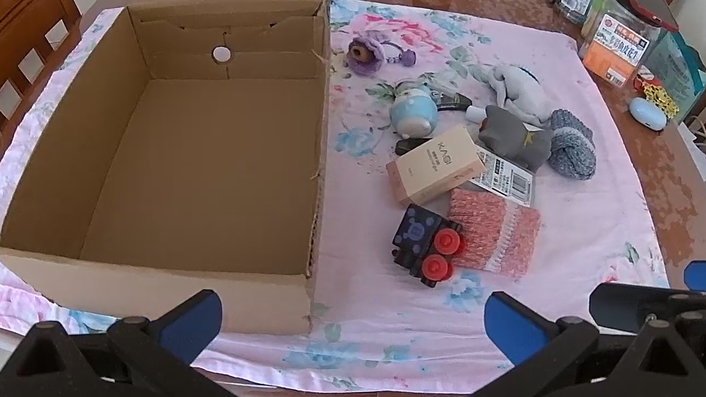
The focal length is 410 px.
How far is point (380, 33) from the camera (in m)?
0.50
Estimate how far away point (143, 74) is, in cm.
40.2
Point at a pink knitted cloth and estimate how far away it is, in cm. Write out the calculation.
Location: (501, 228)
Edge pixels: (482, 269), (498, 196)
Span in pixels = sqrt((498 - 482)^2 + (269 - 196)^2) = 75 px
Actual span ≈ 6.2 cm
Depth = focal length * actual span / span in pixels = 410 * 6.2 / 75 = 33.9 cm
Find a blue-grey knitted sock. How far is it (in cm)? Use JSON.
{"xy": [573, 153], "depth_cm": 36.0}
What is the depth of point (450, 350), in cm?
28.5
